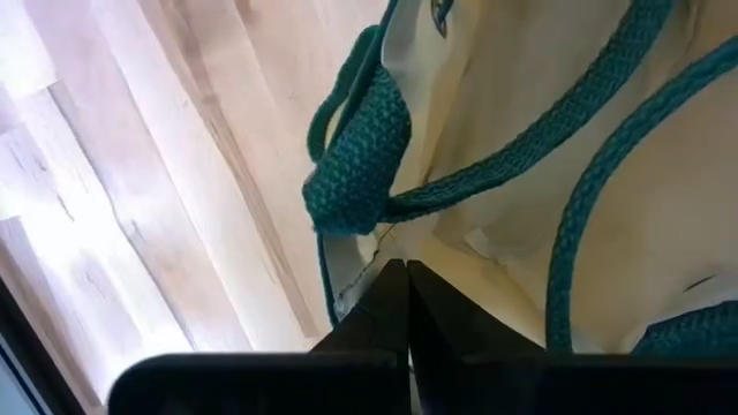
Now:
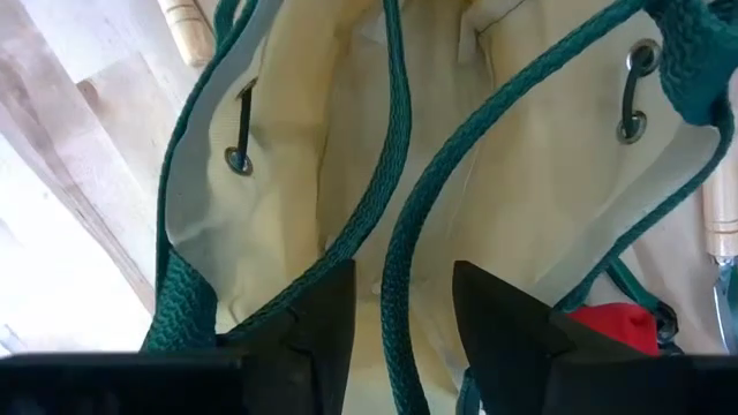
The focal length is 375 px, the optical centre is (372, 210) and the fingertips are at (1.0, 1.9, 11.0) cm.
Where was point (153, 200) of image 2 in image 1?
[285, 119]
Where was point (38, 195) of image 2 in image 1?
[179, 102]
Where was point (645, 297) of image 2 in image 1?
out of view
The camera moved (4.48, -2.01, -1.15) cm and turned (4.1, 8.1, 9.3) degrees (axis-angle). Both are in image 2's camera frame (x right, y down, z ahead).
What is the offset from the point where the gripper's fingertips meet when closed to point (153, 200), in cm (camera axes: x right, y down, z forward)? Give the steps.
Match in image 1: (285, 119)
Lens distortion: small
Corrected for the turn = (285, 119) rotated by (-4.1, -8.1, -9.3) degrees = (217, 163)
Parallax in x = 217 − 153 = 64 px
Pixels from centre = 217 − 372 = -155 px
Depth = (focal length × move right − pixels from centre × move ahead) / parallax = (375 × 4.48 − (-155) × (-1.15)) / 64 = (1680 − 178.25) / 64 = 1501.75 / 64 = 23.5 cm
Right of the camera ≈ -13.9 cm
Down from the camera ≈ -0.7 cm
From the fingertips = (right, down, depth) − fingertips = (-13.9, -0.7, 23.5) − (1.0, 1.9, 11.0) = (-14.9, -2.6, 12.5) cm
Between the fingers? no
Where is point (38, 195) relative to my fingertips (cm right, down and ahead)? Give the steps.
Match in image 1: (179, 102)
Lens distortion: small
Corrected for the turn = (179, 102) rotated by (-4.1, -8.1, -9.3) degrees = (96, 161)
Parallax in x = 96 − 38 = 58 px
Pixels from centre = 96 − 372 = -276 px
Depth = (focal length × move right − pixels from centre × move ahead) / parallax = (375 × 4.48 − (-276) × (-1.15)) / 58 = (1680 − 317.4) / 58 = 1362.6 / 58 = 23.5 cm
Right of the camera ≈ -21.3 cm
Down from the camera ≈ -1.0 cm
From the fingertips = (right, down, depth) − fingertips = (-21.3, -1.0, 23.5) − (1.0, 1.9, 11.0) = (-22.3, -2.9, 12.5) cm
Between the fingers? no
